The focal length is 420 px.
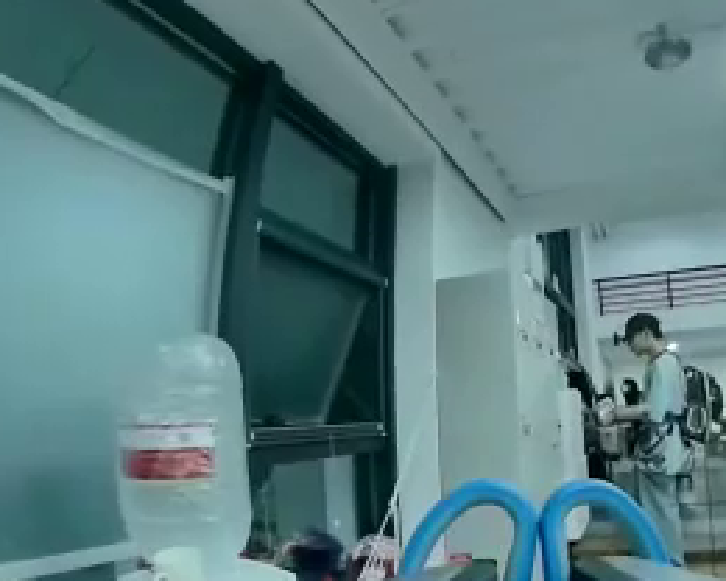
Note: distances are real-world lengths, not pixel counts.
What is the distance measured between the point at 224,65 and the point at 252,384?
4.128 ft

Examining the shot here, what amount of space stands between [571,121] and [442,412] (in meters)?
1.84

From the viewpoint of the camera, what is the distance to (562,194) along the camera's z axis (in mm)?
3016

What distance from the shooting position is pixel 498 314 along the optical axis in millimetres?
1861

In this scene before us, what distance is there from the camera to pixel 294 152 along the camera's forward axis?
6.833ft

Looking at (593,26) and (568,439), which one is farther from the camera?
(568,439)

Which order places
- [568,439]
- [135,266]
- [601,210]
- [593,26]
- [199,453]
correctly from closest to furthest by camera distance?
[199,453] → [135,266] → [593,26] → [568,439] → [601,210]

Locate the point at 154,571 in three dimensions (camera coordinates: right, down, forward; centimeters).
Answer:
(-38.3, 44.3, 63.7)

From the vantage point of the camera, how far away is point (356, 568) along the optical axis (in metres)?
1.53

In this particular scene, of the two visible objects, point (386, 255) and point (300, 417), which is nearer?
point (300, 417)

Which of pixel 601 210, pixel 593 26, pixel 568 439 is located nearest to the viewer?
pixel 593 26

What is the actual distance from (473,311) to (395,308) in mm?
435

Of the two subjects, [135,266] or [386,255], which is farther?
[386,255]

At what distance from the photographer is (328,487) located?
2164 millimetres

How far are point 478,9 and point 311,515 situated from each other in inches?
99.16

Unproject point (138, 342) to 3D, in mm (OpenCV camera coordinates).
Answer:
(-682, 136, 1299)

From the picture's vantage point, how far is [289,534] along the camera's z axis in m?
1.93

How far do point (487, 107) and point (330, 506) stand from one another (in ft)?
7.72

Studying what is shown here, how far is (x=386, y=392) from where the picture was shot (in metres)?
2.08

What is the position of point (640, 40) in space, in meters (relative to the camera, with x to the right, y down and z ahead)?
(1.180, -1.249, 1.584)

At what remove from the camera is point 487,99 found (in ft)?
7.31

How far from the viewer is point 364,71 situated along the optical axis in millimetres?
1843

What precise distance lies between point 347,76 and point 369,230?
0.83 metres
